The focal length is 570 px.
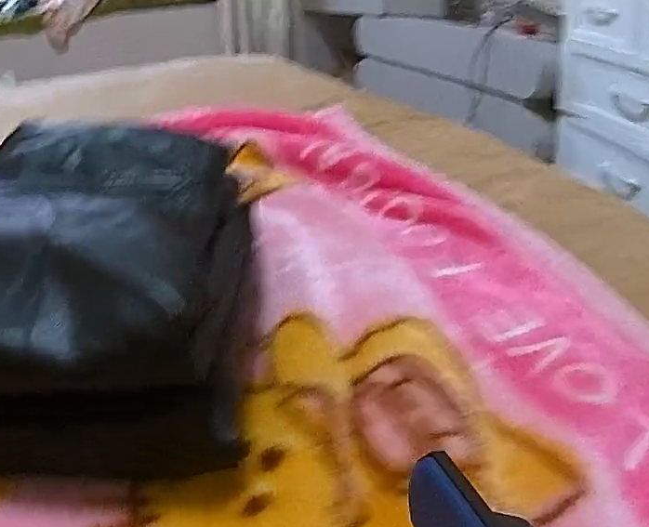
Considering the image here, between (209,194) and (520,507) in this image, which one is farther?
(209,194)

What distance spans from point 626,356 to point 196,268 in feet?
0.868

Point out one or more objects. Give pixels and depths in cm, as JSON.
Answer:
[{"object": "folded black leather jacket", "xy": [53, 300], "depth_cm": 21.2}]

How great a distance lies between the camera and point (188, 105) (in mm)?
1037

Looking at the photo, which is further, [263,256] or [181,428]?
[263,256]

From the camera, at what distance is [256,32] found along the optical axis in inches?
109.06

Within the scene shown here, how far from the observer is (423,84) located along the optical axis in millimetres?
1962

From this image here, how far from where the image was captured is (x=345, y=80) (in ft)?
9.538

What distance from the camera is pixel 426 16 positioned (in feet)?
7.210

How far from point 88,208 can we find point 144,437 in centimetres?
12.2

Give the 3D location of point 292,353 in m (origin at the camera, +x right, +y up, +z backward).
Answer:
(-0.016, -0.047, -0.301)

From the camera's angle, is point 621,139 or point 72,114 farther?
point 621,139

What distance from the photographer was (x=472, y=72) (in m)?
1.709

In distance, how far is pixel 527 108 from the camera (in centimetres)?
153.1

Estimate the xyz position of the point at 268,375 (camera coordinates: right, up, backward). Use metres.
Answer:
(-0.027, -0.056, -0.282)

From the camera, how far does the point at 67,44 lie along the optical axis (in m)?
2.584

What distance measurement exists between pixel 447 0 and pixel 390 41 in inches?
13.40

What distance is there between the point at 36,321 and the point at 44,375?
2.3 cm
